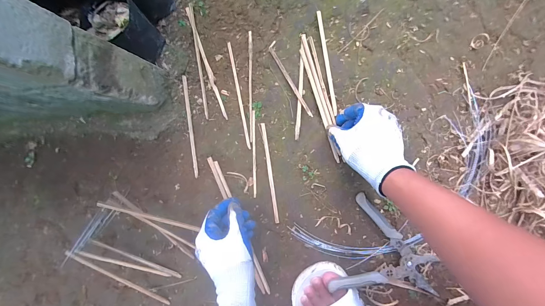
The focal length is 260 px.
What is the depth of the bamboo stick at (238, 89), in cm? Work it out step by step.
Edge pixels: (228, 41), (249, 149)
Actual size across the line of sight ≈ 21.0 cm
Size in the image = √((249 - 228)² + (149 - 41)²) = 110 px
Distance from the camera = focal length × actual size / size in the image = 260 × 21.0 / 110 = 49.6 cm
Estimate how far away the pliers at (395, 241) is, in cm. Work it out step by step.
Edge pixels: (329, 291), (436, 291)
Actual size across the line of sight ≈ 18.0 cm
Size in the image = 436 - 329 = 107 px
Distance from the camera = focal length × actual size / size in the image = 260 × 18.0 / 107 = 43.7 cm
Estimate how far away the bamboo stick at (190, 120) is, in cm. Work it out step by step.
Edge pixels: (183, 75), (196, 178)
Actual size across the line of sight ≈ 20.6 cm
Size in the image = √((196 - 183)² + (178 - 75)²) = 104 px
Distance from the camera = focal length × actual size / size in the image = 260 × 20.6 / 104 = 51.5 cm
